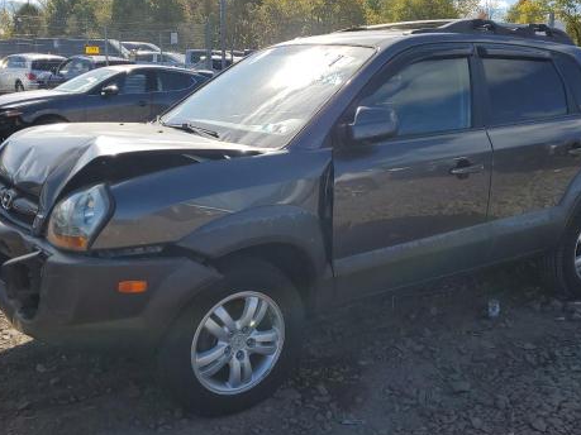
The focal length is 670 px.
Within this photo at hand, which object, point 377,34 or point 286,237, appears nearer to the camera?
point 286,237

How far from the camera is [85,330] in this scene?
2843 millimetres

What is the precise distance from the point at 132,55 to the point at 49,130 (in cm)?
2510

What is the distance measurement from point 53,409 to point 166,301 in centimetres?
95

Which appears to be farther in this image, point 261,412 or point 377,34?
point 377,34

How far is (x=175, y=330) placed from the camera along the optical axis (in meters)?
3.00

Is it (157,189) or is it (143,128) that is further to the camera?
(143,128)

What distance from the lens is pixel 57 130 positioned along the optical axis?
3.68m

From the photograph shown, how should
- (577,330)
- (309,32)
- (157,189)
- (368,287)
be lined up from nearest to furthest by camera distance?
(157,189) < (368,287) < (577,330) < (309,32)

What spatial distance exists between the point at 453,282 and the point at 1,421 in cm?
323

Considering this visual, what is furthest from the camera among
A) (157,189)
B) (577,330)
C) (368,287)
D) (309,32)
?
(309,32)

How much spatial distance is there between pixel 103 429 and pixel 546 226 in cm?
301

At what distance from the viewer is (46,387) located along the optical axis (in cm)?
349

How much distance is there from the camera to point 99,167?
291cm

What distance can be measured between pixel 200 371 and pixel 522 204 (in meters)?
2.35

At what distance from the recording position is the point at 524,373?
3.75m

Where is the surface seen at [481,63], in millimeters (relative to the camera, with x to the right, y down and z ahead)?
(1170, -942, 4085)

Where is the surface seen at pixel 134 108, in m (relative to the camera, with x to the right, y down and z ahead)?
(-2.45, -1.72, 10.52)

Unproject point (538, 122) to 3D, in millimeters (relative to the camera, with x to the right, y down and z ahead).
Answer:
(1607, -619, 4328)

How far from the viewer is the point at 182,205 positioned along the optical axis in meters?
2.90

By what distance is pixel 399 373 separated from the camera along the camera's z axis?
3.73 meters

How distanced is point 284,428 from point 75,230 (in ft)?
4.39

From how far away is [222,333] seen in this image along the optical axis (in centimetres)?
315
